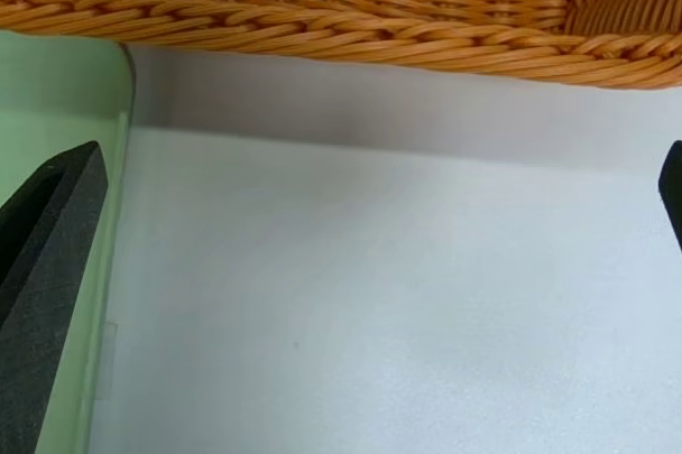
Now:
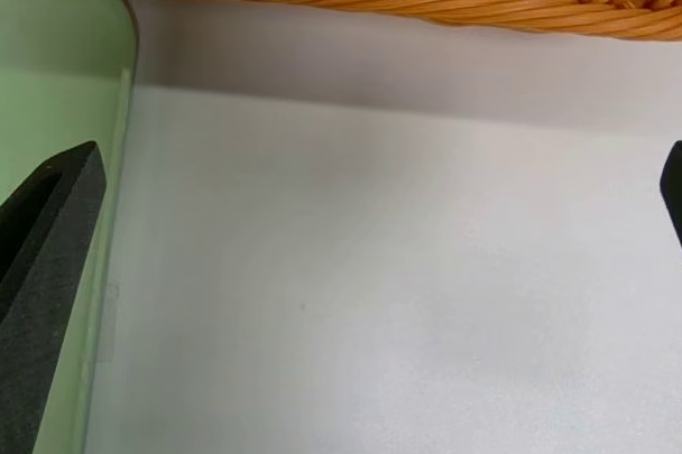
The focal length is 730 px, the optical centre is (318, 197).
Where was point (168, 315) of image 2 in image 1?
[166, 351]
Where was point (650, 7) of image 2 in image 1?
[628, 57]
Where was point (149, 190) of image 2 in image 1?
[147, 228]
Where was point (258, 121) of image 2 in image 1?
[252, 161]
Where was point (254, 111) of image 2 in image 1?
[248, 151]
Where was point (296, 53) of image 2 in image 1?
[289, 94]
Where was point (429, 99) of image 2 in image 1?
[418, 138]
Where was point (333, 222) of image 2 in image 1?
[326, 259]
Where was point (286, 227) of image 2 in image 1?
[280, 264]
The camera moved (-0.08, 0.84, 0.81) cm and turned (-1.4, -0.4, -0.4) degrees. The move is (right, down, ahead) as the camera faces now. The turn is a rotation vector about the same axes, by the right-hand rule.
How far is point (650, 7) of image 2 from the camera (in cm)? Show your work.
Match in image 1: (628, 57)
Lens distortion: small
With the camera's turn undone = (628, 57) rotated by (1.4, 0.4, 0.4) degrees = (637, 40)
Parallax in y = 40 - 7 = 33 px
Pixels from centre = 40 - 197 = -157 px
Depth = (focal length * move down - pixels from centre * move ahead) / parallax = (730 * 0.84 - (-157) * 0.81) / 33 = (613.2 - (-127.17)) / 33 = 740.37 / 33 = 22.4 cm
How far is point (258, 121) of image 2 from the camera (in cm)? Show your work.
Match in image 1: (252, 161)
Lens distortion: small
With the camera's turn undone = (252, 161) rotated by (1.4, 0.4, 0.4) degrees = (257, 143)
Parallax in y = 143 - 121 = 22 px
Pixels from centre = 143 - 197 = -54 px
Depth = (focal length * move down - pixels from centre * move ahead) / parallax = (730 * 0.84 - (-54) * 0.81) / 22 = (613.2 - (-43.74)) / 22 = 656.94 / 22 = 29.9 cm
